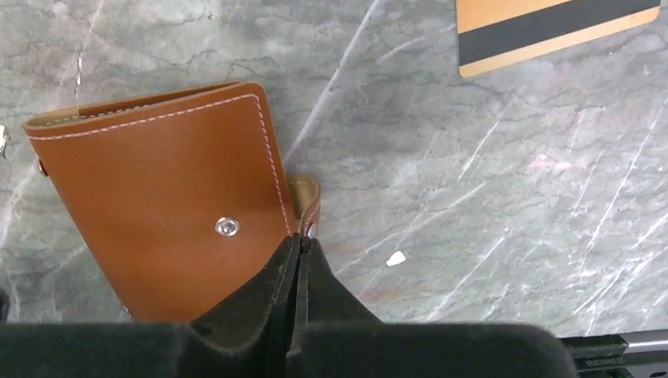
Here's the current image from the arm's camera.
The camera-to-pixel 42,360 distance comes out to 3.1 centimetres.
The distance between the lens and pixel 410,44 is 16.5 centimetres.
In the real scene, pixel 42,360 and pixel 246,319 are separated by 4.9 centimetres, point to point.
